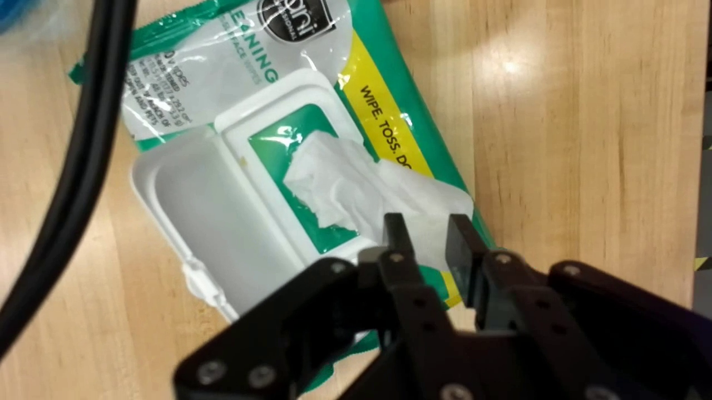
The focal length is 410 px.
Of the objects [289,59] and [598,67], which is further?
[598,67]

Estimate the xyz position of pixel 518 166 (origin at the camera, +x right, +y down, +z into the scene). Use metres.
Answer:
(0.113, -0.023, 0.286)

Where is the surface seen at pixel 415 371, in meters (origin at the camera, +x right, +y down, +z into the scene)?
(0.011, 0.032, 0.076)

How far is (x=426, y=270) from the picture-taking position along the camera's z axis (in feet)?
0.777

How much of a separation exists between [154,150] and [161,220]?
0.030 m

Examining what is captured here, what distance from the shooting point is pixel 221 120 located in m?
0.207

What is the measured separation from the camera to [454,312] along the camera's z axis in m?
0.297

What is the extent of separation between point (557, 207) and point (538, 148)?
0.152 feet

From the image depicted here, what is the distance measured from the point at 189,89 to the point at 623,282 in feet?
0.645

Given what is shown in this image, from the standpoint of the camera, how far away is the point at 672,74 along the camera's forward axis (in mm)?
290

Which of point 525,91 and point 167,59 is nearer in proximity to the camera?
point 167,59

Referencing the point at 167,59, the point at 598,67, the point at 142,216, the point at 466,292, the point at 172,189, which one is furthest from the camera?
the point at 598,67

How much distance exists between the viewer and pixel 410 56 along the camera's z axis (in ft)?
0.874

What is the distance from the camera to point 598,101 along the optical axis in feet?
0.939

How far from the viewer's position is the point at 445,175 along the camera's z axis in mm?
232

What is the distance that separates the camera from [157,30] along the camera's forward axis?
0.209 m

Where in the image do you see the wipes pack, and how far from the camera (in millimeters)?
[411, 95], 222 millimeters

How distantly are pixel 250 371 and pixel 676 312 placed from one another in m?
0.105
